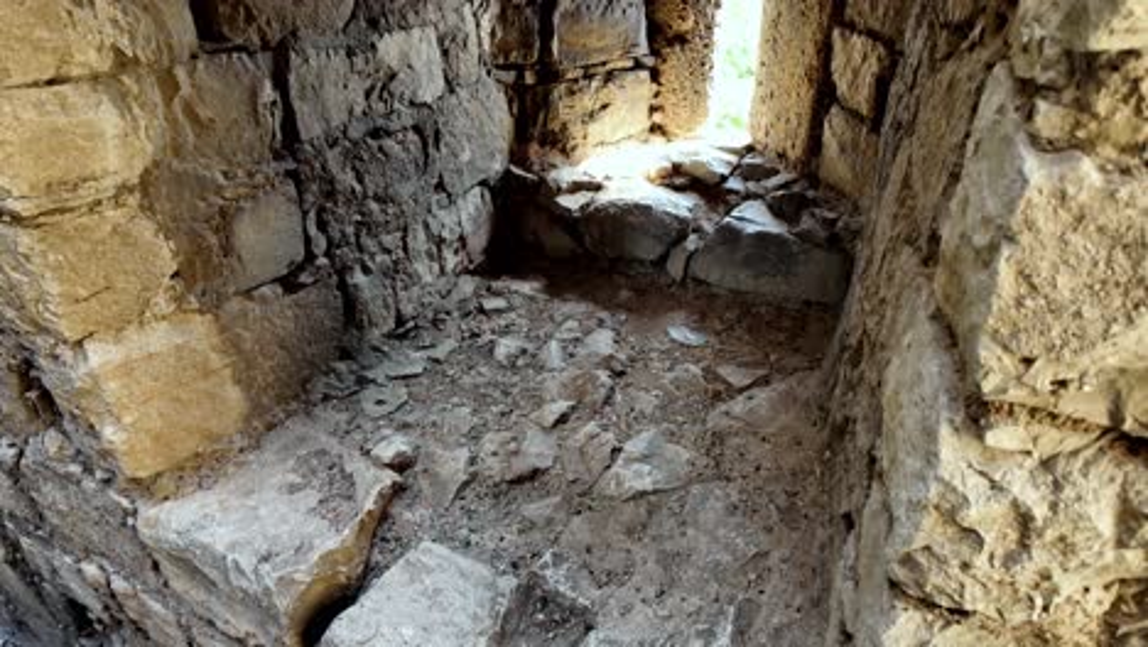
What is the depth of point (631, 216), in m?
2.248
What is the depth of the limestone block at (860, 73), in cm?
186.6
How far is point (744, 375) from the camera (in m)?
1.896
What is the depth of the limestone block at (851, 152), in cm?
197.6
